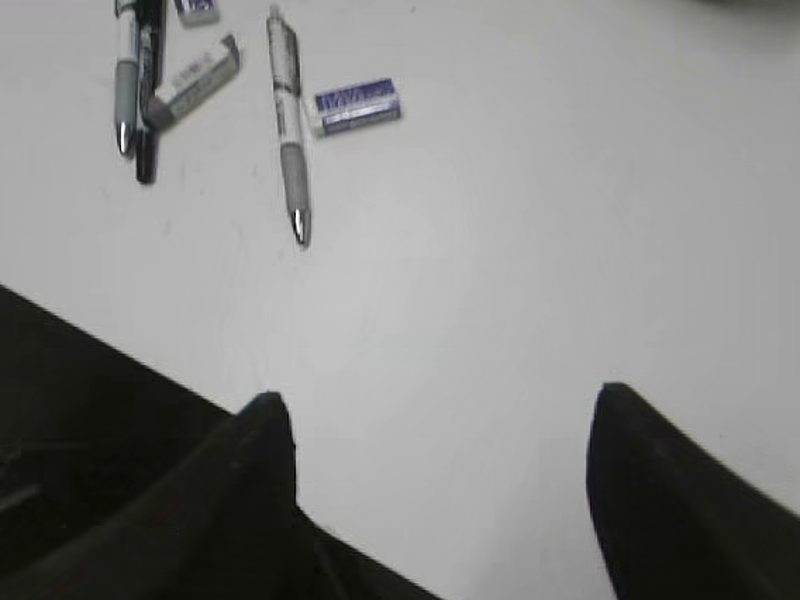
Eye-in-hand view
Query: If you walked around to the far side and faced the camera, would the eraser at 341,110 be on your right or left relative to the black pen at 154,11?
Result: Left.
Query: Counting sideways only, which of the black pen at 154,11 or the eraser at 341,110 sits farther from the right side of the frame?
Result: The black pen.
